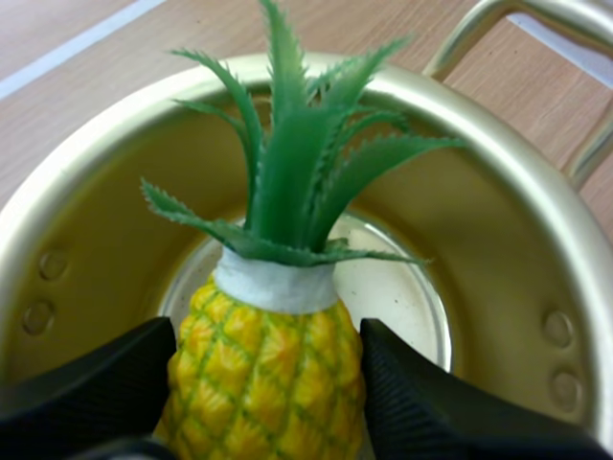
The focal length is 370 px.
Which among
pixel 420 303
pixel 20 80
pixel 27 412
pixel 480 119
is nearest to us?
pixel 27 412

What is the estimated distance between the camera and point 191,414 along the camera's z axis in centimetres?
8.8

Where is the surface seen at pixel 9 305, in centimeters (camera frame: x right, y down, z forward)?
(-8.3, 2.0, 10.2)

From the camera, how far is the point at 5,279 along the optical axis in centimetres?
10.2

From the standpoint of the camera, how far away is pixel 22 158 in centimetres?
18.6

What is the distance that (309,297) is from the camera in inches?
3.70

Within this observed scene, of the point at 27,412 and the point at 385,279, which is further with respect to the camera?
the point at 385,279

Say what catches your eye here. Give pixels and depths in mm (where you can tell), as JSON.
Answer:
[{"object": "pot", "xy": [497, 128], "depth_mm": 104}, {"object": "wire handle", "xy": [479, 25]}, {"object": "pineapple", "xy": [263, 379], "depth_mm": 84}]

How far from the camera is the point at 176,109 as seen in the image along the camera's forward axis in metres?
0.12

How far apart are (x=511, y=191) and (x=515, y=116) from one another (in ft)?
0.33

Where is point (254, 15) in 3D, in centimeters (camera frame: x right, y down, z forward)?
(-3.1, -12.5, 21.0)

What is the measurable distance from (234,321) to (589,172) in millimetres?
175

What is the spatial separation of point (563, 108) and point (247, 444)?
20.2 centimetres

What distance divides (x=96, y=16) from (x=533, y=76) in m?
0.24

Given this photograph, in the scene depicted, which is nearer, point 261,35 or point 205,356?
point 205,356

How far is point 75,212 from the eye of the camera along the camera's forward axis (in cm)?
11.3

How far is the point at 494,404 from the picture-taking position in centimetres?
6.5

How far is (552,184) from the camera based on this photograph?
96 mm
